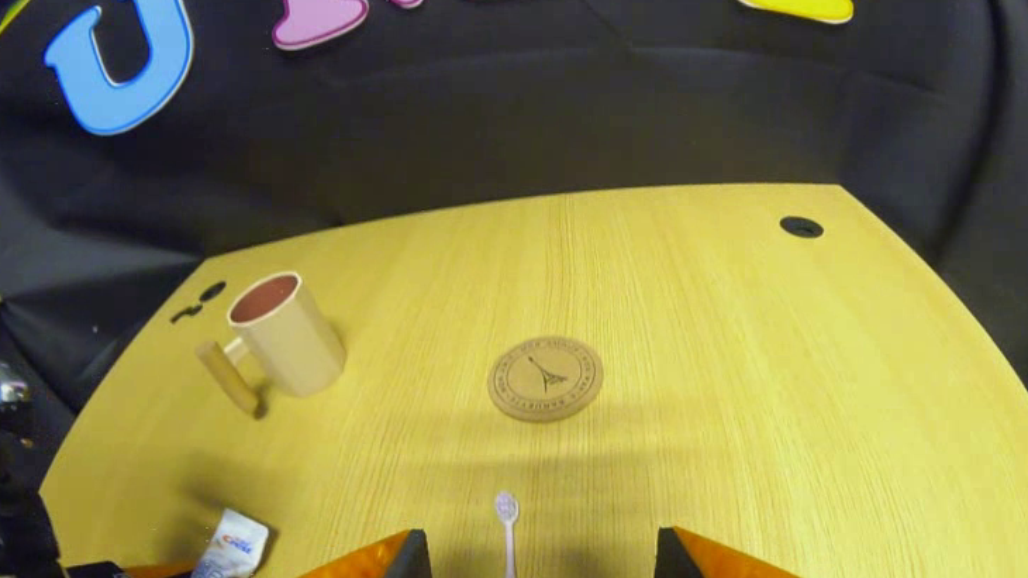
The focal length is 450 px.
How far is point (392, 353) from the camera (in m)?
0.406
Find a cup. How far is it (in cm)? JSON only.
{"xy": [285, 331], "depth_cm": 33.4}
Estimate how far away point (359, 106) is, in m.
0.453
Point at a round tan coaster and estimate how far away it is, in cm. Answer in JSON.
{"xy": [548, 374], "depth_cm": 35.1}
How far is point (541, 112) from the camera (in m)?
0.468
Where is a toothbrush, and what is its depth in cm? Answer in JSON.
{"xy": [503, 501], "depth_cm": 27.5}
